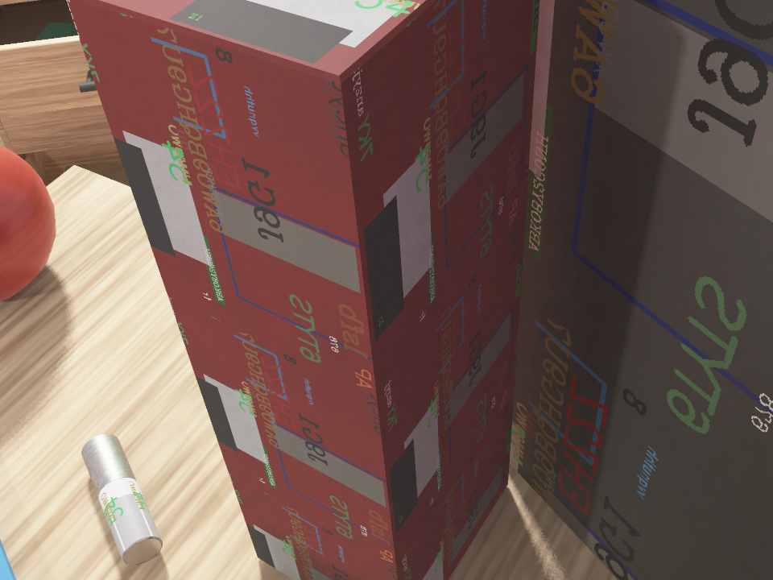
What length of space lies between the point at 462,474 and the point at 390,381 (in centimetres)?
8.5

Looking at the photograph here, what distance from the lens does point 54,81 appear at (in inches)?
42.62

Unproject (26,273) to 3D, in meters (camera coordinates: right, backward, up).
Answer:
(-0.154, -0.386, 0.007)

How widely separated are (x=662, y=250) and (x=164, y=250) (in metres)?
0.11

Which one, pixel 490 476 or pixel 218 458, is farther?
pixel 218 458

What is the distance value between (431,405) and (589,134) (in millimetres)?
75

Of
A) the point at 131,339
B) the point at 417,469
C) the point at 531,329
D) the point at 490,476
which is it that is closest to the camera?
the point at 417,469

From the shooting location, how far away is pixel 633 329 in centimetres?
22.5

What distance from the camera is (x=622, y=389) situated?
0.24 m

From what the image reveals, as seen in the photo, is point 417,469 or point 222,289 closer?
point 222,289

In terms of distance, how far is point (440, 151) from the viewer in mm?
174

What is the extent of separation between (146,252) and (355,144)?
0.30 m

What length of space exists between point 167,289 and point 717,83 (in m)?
0.13

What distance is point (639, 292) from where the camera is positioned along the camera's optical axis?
0.22 metres

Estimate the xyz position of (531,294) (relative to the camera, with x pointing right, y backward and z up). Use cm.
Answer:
(4.2, -26.1, -0.1)

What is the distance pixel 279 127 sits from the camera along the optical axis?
15.1cm

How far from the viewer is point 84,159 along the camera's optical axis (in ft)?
4.98

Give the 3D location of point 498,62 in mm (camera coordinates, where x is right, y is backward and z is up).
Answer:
(23, -182, 46)

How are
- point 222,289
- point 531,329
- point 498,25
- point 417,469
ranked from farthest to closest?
point 531,329
point 417,469
point 222,289
point 498,25

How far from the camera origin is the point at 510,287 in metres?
0.24

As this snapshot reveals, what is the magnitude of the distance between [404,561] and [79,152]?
1.39 meters

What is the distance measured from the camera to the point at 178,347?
38.1cm
